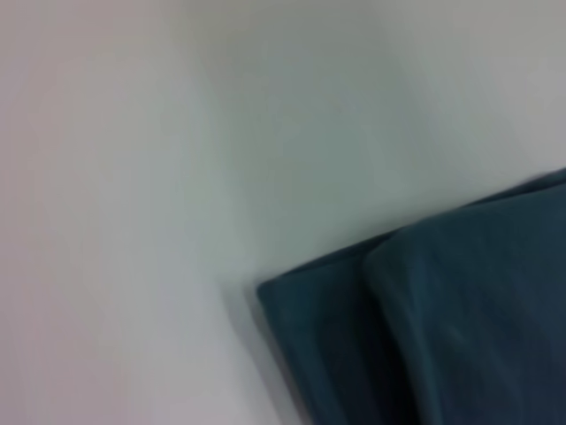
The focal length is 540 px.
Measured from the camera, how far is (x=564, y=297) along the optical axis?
0.798 feet

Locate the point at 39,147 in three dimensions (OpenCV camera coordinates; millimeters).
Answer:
(-92, -27, 209)

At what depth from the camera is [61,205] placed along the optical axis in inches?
8.07

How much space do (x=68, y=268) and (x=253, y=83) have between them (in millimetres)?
117

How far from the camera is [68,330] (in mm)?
192

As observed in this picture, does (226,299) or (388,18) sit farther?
(388,18)

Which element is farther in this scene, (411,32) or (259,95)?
(411,32)

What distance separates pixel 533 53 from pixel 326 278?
0.21 m

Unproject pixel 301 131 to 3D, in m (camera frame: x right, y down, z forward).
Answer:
(0.011, -0.040, 0.252)

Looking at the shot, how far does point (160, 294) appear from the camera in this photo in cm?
20.6

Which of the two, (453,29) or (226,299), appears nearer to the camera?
(226,299)

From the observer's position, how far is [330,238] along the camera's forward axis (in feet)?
0.78

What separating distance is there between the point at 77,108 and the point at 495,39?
9.38 inches

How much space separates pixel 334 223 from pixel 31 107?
13.3 centimetres

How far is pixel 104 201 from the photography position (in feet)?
0.69

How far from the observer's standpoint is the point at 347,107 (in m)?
0.27

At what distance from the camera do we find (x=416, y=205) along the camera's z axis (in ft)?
0.85

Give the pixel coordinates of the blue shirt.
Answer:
[460,319]
